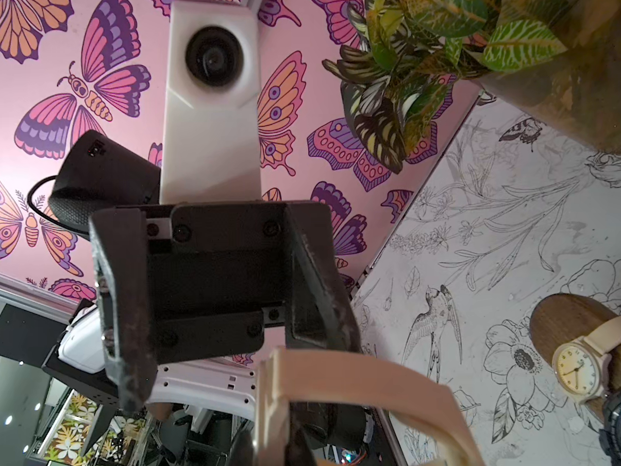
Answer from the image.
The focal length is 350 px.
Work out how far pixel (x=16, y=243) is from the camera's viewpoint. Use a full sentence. Judging by eye, pixel (x=16, y=243) is 65.2 cm from the camera.
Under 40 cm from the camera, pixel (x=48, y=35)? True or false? false
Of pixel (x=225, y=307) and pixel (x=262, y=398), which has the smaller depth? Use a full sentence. Between pixel (x=225, y=307) and pixel (x=262, y=398), the lens is nearest to pixel (x=262, y=398).
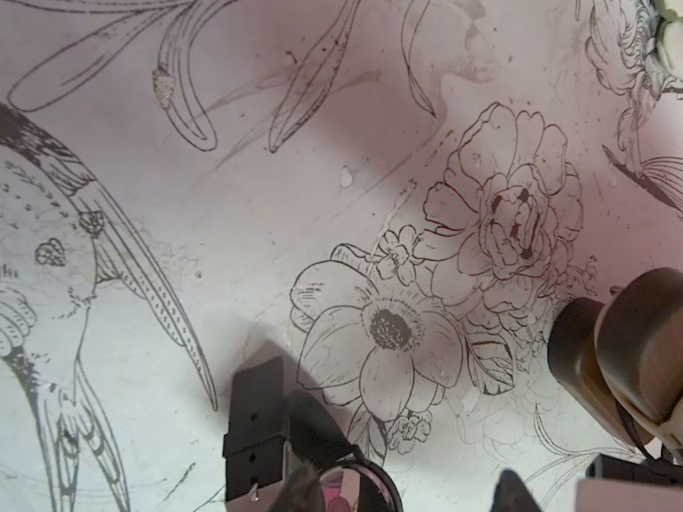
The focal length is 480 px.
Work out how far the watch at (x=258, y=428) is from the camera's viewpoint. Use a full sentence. Judging by eye, the watch at (x=258, y=428) is 16.2 cm from the camera.
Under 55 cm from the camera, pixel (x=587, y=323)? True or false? true
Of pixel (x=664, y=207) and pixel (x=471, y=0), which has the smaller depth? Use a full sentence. Between pixel (x=664, y=207) and pixel (x=471, y=0), the lens is nearest to pixel (x=471, y=0).
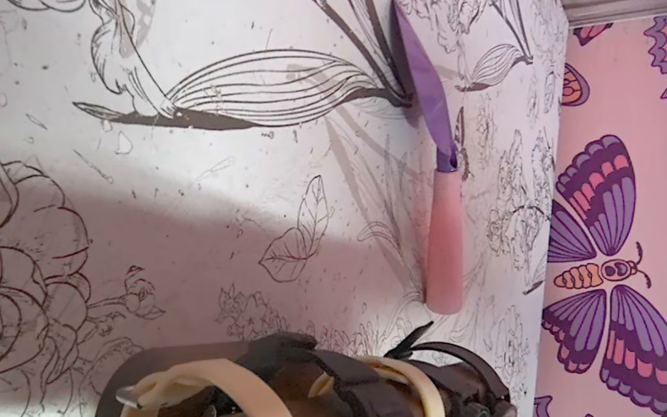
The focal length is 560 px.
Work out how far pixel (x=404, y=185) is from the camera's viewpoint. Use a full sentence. Judging by eye, pixel (x=404, y=185) is 40.6 cm from the camera.
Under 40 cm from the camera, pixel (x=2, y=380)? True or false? true
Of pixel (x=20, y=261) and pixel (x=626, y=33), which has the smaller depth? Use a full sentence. Between pixel (x=20, y=261) and pixel (x=626, y=33), the lens is nearest to pixel (x=20, y=261).
